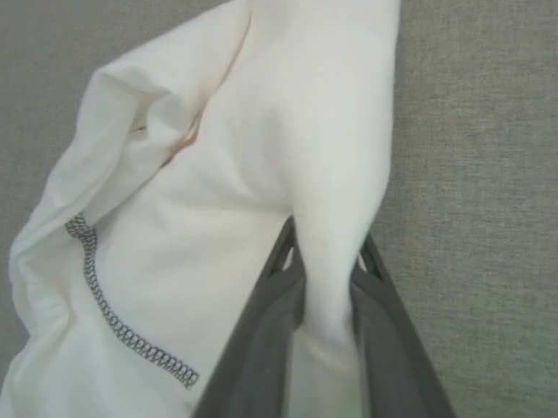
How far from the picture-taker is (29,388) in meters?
0.157

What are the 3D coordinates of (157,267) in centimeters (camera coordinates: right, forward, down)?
(-4.6, 14.1, 2.2)

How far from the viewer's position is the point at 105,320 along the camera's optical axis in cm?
15.3

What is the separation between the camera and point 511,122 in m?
0.121

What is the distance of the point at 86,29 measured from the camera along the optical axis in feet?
0.837

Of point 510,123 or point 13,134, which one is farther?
point 13,134

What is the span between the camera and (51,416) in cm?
15.2

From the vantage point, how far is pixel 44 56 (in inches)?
10.64

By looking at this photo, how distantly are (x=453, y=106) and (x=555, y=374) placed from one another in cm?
9.6

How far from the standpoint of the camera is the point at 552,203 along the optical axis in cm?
10.9

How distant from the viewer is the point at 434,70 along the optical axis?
0.139 metres

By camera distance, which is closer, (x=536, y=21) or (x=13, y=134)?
(x=536, y=21)

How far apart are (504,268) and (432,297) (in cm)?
2.5

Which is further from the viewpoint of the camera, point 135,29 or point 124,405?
point 135,29

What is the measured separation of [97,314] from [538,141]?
18.2 centimetres

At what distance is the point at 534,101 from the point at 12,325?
267 millimetres

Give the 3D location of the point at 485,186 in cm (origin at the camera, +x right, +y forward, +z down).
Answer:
(7.4, 12.1, -0.8)
